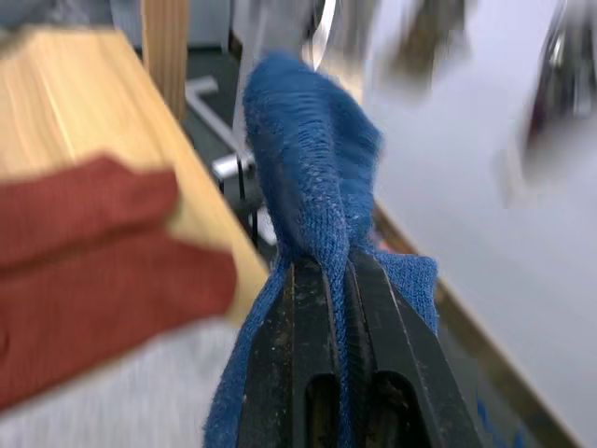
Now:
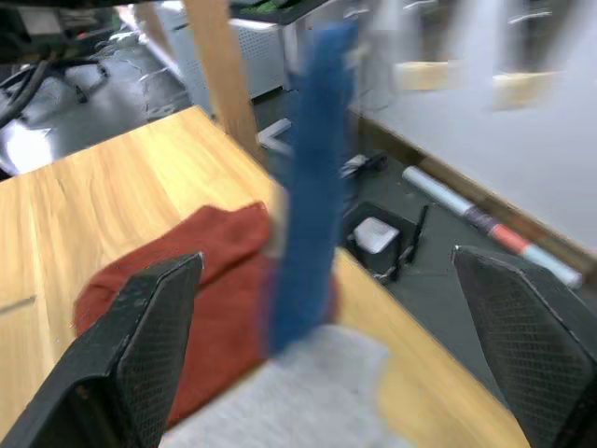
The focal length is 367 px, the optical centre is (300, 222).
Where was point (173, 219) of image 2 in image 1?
[59, 156]
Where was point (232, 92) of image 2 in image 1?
[172, 36]
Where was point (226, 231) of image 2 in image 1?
[123, 192]
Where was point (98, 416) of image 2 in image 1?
on the gripper
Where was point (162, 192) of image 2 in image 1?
[53, 121]
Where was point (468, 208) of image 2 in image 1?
hidden
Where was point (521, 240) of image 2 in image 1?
hidden
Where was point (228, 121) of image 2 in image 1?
[157, 65]
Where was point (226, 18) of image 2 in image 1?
out of view
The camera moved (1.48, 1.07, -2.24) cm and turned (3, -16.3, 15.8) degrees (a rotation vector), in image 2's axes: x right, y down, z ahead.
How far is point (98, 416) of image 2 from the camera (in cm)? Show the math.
In image 1: it moves with the camera, so can't triangulate
Depth by eye ≈ 5.9 cm
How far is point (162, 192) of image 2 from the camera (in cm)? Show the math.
In image 1: (53, 121)
Lens distortion: small
With the camera's turn undone = (53, 121) rotated by (-3, 16.3, -15.8) degrees = (171, 201)
Parallax in x = 171 - 162 = 9 px, too small to triangulate
Depth by eye ≈ 41.0 cm
